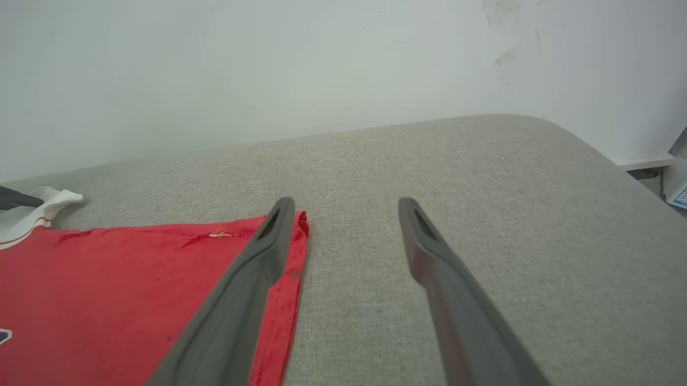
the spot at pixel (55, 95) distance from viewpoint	19 in
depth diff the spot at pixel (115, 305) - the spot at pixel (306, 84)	-12 in
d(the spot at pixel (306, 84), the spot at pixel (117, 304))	17 in
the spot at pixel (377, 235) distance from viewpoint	8 in
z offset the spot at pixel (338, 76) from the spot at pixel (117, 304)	12 in
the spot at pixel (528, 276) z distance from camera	7 in
